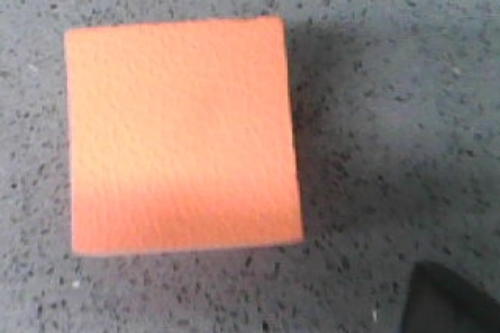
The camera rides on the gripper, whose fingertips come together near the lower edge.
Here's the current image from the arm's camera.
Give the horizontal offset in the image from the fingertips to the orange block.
0.3 in to the right.
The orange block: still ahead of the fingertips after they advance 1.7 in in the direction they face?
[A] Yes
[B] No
A
